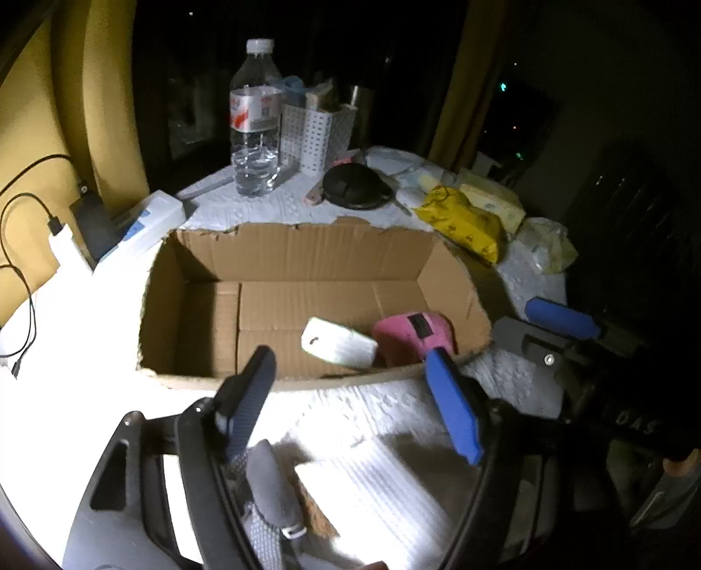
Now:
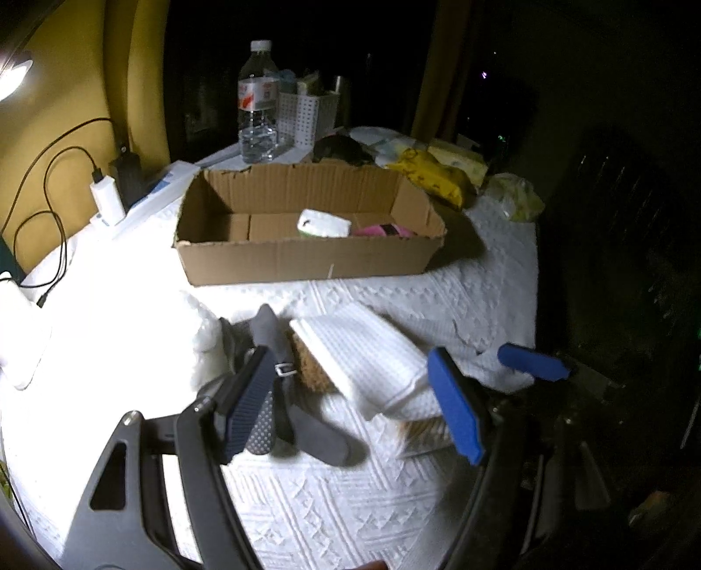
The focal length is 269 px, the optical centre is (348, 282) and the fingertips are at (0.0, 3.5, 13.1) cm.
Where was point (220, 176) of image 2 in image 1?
[198, 238]
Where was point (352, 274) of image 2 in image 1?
[370, 381]
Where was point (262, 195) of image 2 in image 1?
[255, 261]
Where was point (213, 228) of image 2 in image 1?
[193, 301]
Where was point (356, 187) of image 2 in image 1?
[378, 253]
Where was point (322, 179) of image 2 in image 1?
[335, 243]
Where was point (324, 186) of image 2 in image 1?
[337, 250]
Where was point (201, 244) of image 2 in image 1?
[171, 376]
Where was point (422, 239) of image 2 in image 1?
[464, 354]
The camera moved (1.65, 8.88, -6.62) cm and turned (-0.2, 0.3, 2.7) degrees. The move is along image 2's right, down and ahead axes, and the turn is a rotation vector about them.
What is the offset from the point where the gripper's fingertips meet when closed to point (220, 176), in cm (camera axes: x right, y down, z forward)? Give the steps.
Match in image 1: (198, 238)
Lens distortion: too large to triangulate
Estimated depth ≈ 26.6 cm
Right of the camera ≈ -14.7 cm
Down from the camera ≈ -12.1 cm
From the fingertips = (right, down, depth) − fingertips = (-14.7, -12.1, 26.6) − (0.0, 3.5, 13.1) = (-14.7, -15.6, 13.5) cm
If I closed now, would that point be between the fingertips? no
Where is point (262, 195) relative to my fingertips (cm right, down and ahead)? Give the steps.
Match in image 1: (255, 261)
Lens distortion: too large to triangulate
Estimated depth ≈ 30.0 cm
Right of the camera ≈ -10.3 cm
Down from the camera ≈ -10.5 cm
From the fingertips = (right, down, depth) − fingertips = (-10.3, -10.5, 30.0) − (0.0, 3.5, 13.1) = (-10.3, -14.0, 16.9) cm
If I closed now, would that point be between the fingertips? no
